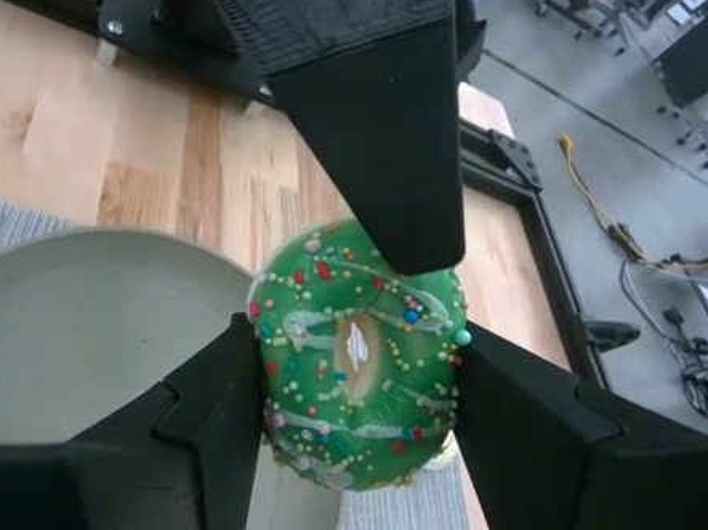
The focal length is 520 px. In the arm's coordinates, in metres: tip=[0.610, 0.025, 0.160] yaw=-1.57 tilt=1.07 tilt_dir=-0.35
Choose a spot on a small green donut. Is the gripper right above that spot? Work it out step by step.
Small green donut: at (359, 353)
Spot straight below the gripper: (353, 332)
Offset right in the image: about -0.008 m
Offset up in the image: about -0.010 m
Image right, in the arm's axes = (cos(yaw), sin(yaw)) = (cos(-1.57), sin(-1.57)) = (0.001, -1.000)
Image up, in the arm's axes = (-sin(yaw), cos(yaw)) = (1.000, 0.001)
Move = offset right * image right + offset up * image up = -0.008 * (0.001, -1.000) + (-0.010) * (1.000, 0.001) = (-0.010, 0.008) m
Goal = tip + move = (0.610, 0.025) + (-0.010, 0.008) = (0.600, 0.033) m
Distance to move = sqrt((-0.010)^2 + 0.008^2) = 0.013 m
Lined up (within 0.02 m)? 0.013 < 0.02, so yes
